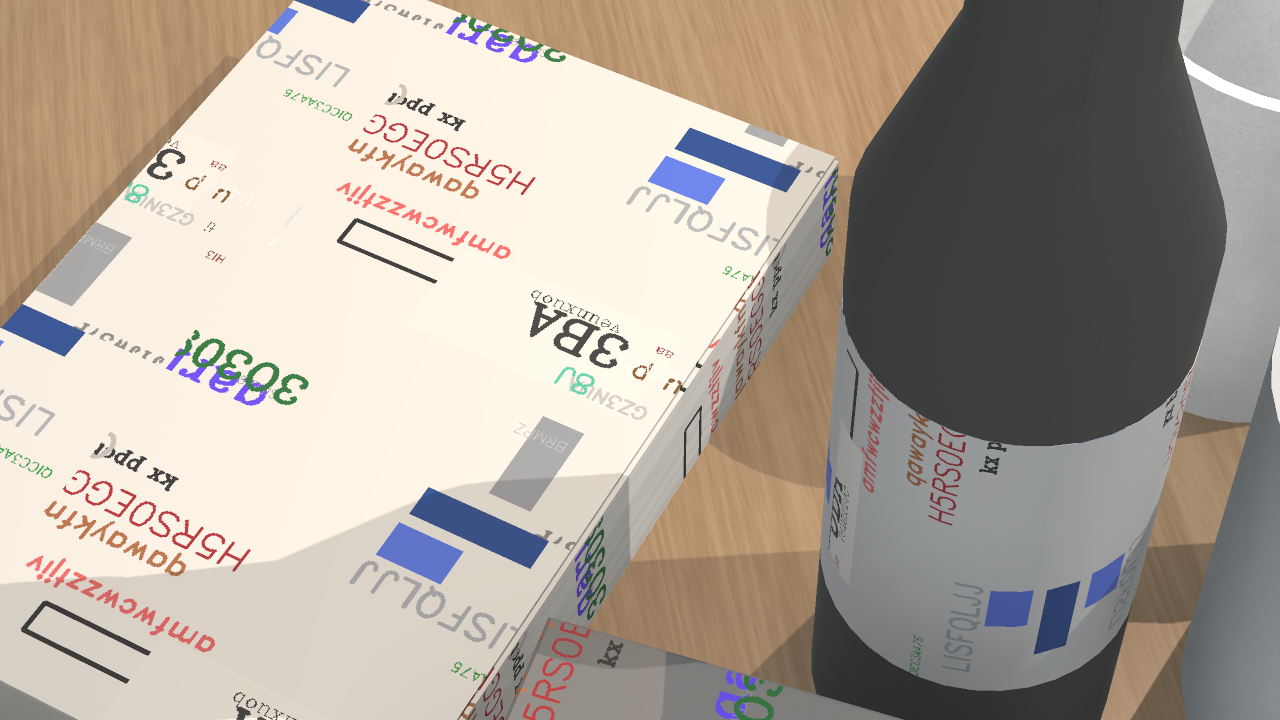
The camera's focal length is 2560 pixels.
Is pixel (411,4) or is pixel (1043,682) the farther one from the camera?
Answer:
Pixel (411,4)
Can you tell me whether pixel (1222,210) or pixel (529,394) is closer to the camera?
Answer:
Pixel (1222,210)
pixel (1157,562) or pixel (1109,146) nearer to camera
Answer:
Pixel (1109,146)
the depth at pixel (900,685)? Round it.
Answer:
About 0.47 meters
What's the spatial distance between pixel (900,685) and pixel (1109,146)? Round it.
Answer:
About 0.14 meters
